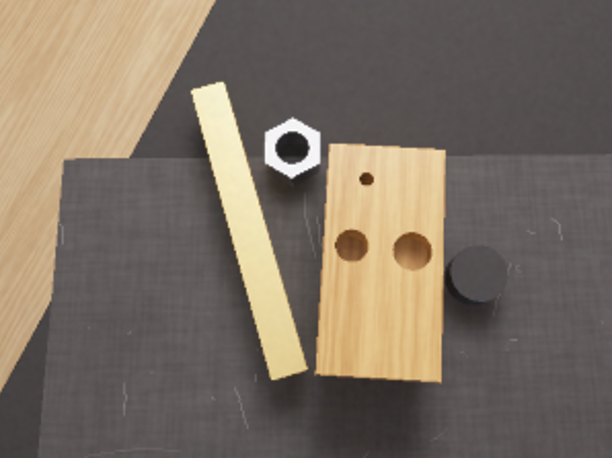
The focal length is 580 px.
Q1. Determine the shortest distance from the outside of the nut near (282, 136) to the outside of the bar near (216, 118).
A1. about 1.0cm

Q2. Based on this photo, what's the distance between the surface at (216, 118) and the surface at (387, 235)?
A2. about 12.5cm

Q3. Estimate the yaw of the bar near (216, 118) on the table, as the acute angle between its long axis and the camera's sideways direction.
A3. about 74°

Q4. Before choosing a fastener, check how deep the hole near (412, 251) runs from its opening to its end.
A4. about 1.3cm

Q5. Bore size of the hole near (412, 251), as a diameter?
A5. about 2.0cm

